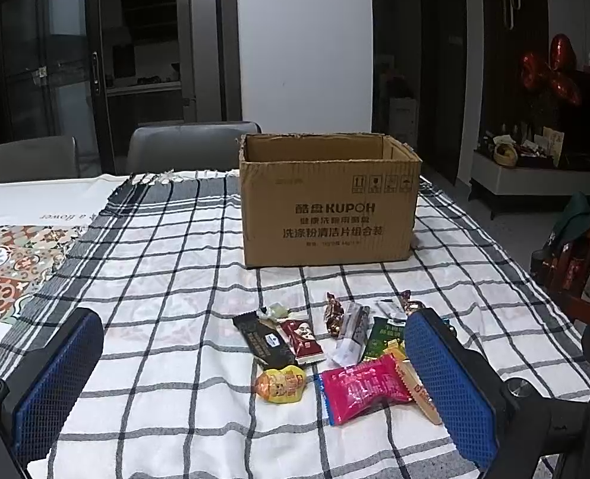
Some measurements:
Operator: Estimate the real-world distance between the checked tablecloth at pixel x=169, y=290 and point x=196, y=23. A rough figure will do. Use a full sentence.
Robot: As the crow flies, the checked tablecloth at pixel x=169, y=290 to point x=196, y=23 is 154 cm.
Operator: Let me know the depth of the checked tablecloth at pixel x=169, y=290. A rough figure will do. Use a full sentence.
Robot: Along the camera's viewing axis, the checked tablecloth at pixel x=169, y=290 is 45 cm out.
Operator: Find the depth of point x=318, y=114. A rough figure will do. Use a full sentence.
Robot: From the lens, point x=318, y=114 is about 157 cm away.
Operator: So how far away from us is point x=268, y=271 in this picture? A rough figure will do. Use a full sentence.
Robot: From where the picture was taken, point x=268, y=271 is about 49 cm away.
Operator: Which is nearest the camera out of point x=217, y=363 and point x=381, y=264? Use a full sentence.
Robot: Measured from the camera, the closer of point x=217, y=363 and point x=381, y=264 is point x=217, y=363.
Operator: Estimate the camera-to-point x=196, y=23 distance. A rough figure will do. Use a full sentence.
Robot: In this image, the depth of point x=196, y=23 is roughly 148 cm.
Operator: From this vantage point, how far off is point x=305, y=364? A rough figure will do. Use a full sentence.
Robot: From where the picture was taken, point x=305, y=364 is about 35 cm away.
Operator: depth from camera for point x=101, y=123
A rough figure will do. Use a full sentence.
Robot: Point x=101, y=123 is at a depth of 158 cm.
